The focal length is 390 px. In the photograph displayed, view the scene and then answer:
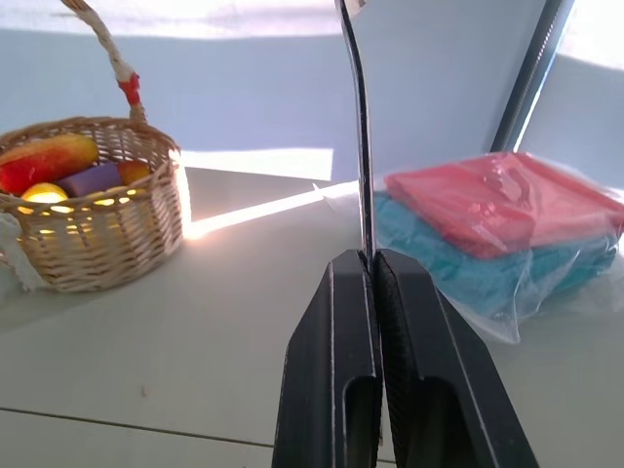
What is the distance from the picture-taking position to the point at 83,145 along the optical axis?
17.40 inches

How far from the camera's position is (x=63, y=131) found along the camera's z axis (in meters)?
0.439

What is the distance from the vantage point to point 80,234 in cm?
32.9

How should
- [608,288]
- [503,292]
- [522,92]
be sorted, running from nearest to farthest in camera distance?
[503,292] < [608,288] < [522,92]

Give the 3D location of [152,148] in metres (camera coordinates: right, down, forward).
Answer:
(-0.184, -0.104, 0.456)

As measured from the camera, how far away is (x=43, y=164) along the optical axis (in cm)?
41.3

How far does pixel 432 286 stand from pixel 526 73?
0.782 meters

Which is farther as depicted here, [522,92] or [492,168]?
[522,92]

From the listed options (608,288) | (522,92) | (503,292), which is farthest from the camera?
(522,92)

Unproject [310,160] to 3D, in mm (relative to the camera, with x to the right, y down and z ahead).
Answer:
(7, -159, 812)

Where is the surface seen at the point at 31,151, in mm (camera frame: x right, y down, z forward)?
(-297, -91, 410)

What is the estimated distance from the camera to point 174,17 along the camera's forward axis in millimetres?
666

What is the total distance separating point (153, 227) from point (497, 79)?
0.664 meters

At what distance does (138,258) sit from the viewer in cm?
39.0

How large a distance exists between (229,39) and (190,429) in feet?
2.111

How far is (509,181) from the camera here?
43.0 cm

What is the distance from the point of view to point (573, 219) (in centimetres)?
37.2

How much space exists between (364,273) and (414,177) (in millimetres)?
368

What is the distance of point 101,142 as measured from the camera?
0.463 m

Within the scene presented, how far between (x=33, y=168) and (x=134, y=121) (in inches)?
4.75

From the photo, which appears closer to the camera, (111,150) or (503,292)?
(503,292)

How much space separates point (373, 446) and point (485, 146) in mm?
836

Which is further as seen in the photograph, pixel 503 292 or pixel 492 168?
pixel 492 168
